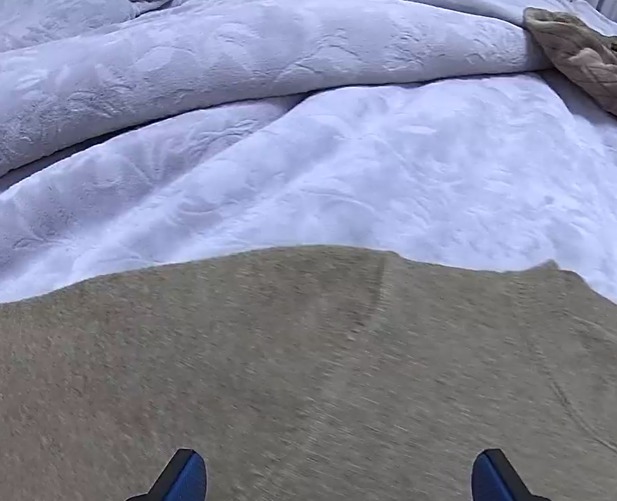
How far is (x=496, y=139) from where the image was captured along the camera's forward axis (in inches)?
12.06

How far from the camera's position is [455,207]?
0.809ft

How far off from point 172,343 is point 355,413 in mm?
84

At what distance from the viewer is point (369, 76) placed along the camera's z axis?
1.154ft

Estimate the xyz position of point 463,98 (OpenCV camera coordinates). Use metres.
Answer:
(0.137, -0.148, 0.358)

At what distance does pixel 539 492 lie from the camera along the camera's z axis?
0.138m

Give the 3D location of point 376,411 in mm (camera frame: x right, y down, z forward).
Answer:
(28, 65, 162)

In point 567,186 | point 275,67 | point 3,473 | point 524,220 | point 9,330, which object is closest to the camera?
point 3,473

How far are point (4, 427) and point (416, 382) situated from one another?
0.647 feet

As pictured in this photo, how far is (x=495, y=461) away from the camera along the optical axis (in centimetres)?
9.2

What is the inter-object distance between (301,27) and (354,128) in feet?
0.346

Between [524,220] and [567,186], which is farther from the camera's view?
[567,186]

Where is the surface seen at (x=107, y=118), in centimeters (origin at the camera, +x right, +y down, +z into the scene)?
(-14.4, -10.3, 27.5)

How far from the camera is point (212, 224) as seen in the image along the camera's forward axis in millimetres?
237

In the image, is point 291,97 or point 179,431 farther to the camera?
point 291,97

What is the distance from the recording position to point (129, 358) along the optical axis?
0.557 feet

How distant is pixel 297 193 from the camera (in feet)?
0.810

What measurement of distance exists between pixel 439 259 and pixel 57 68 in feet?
1.002

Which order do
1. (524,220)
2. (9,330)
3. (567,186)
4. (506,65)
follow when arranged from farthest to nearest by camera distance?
(506,65) > (567,186) > (524,220) > (9,330)

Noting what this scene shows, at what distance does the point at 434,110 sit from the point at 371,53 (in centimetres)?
7.6

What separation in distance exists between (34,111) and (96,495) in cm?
25.7

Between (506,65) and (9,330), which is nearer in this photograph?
(9,330)

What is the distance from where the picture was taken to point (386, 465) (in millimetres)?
147
